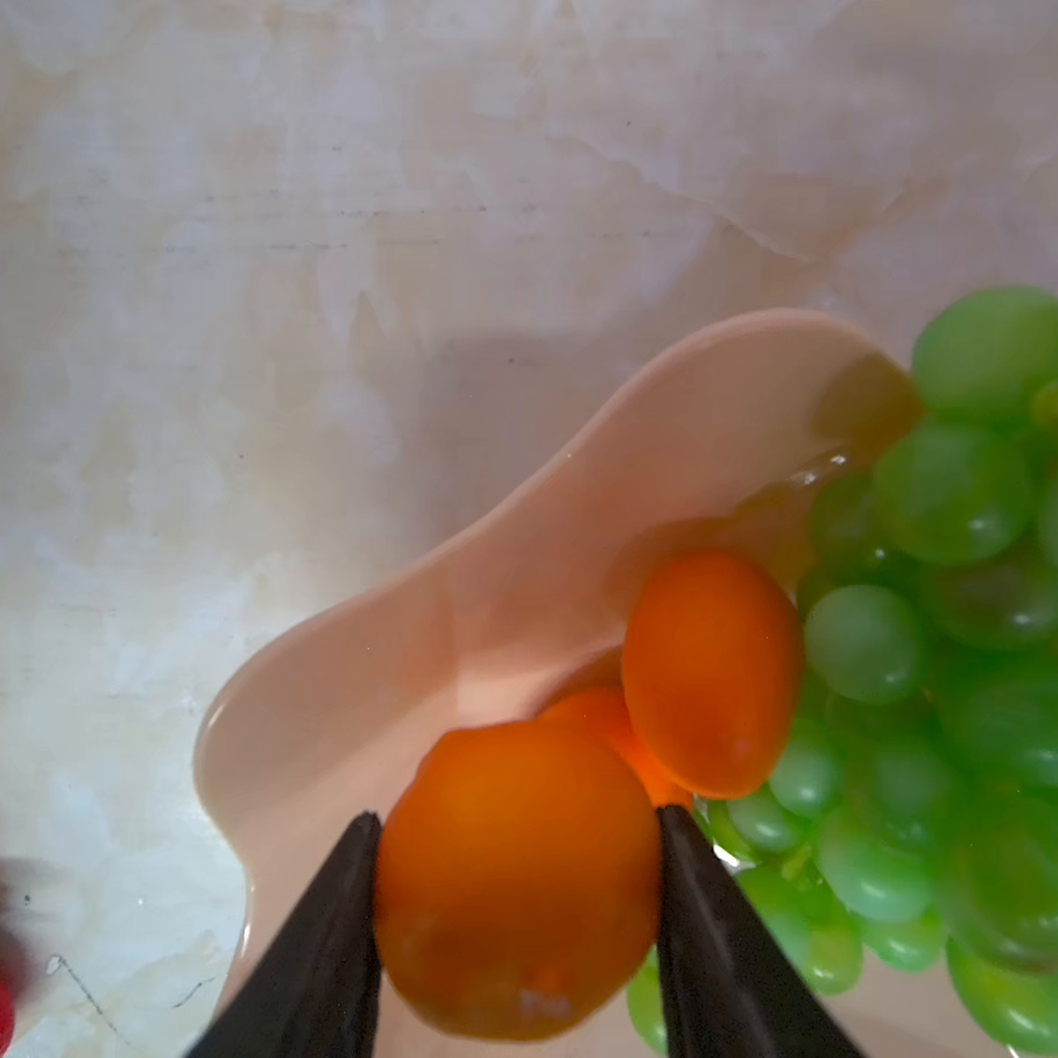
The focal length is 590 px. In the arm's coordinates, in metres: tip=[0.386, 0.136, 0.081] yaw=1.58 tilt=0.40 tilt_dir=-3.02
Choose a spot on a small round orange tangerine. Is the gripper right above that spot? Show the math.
Small round orange tangerine: at (517, 879)
Going straight down, the gripper lands at: (527, 849)
Offset right in the image: about 0.000 m
Offset up in the image: about 0.008 m (measured parallel to the ground, though from here the point appears below the landing spot)
Image right, in the arm's axes = (cos(yaw), sin(yaw)) = (cos(1.58), sin(1.58)) = (-0.009, 1.000)
Image up, in the arm's axes = (-sin(yaw), cos(yaw)) = (-1.000, -0.009)
Move = offset right * image right + offset up * image up = 0.000 * (-0.009, 1.000) + 0.008 * (-1.000, -0.009) = (-0.008, 0.000) m
Target = tip + move = (0.386, 0.136) + (-0.008, 0.000) = (0.378, 0.136) m
Length of the move = sqrt((-0.008)^2 + 0.000^2) = 0.008 m
Lined up (within 0.02 m)? 0.008 < 0.02, so yes
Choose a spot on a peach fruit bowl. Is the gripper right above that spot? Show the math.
Peach fruit bowl: at (328, 754)
Going straight down, the gripper lands at: (527, 849)
Offset right in the image: about -0.042 m
Offset up in the image: about 0.001 m
Image right, in the arm's axes = (cos(yaw), sin(yaw)) = (cos(1.58), sin(1.58)) = (-0.009, 1.000)
Image up, in the arm's axes = (-sin(yaw), cos(yaw)) = (-1.000, -0.009)
Move = offset right * image right + offset up * image up = -0.042 * (-0.009, 1.000) + 0.001 * (-1.000, -0.009) = (-0.001, -0.042) m
Target = tip + move = (0.386, 0.136) + (-0.001, -0.042) = (0.385, 0.094) m
Length of the move = sqrt((-0.001)^2 + (-0.042)^2) = 0.042 m
Lined up (within 0.02 m)? 0.042 >= 0.02, so no
